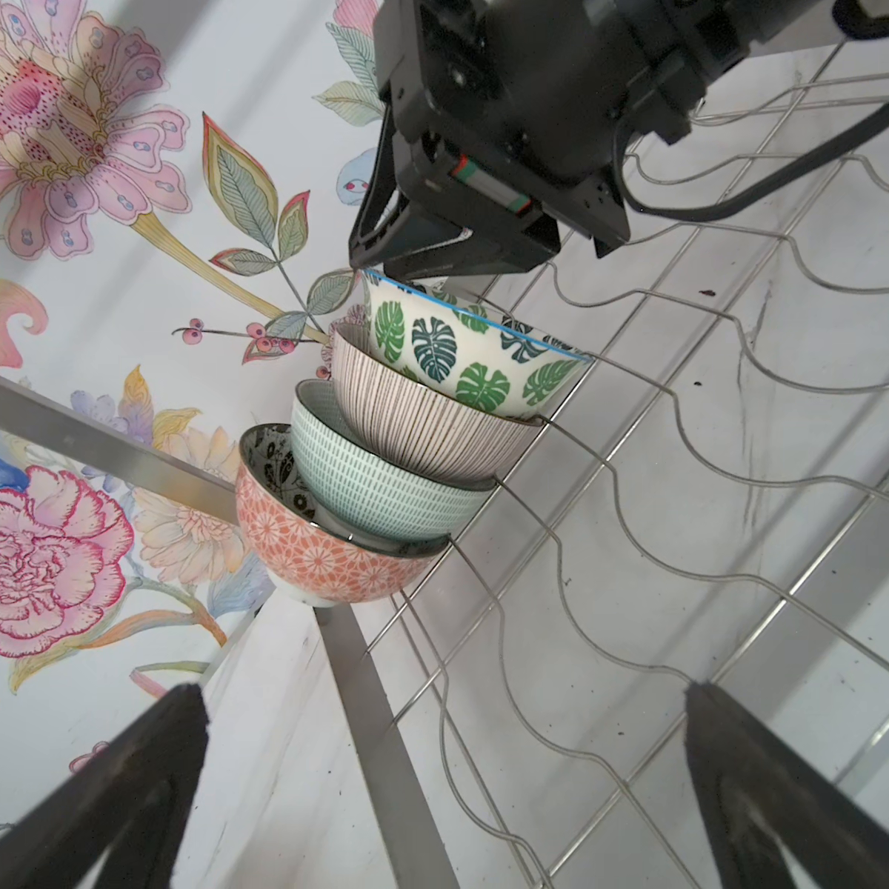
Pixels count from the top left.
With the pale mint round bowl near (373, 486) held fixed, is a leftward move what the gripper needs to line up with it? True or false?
True
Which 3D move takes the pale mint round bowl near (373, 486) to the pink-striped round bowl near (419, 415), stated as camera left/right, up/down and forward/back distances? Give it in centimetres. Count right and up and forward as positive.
[2.0, 2.8, -0.3]
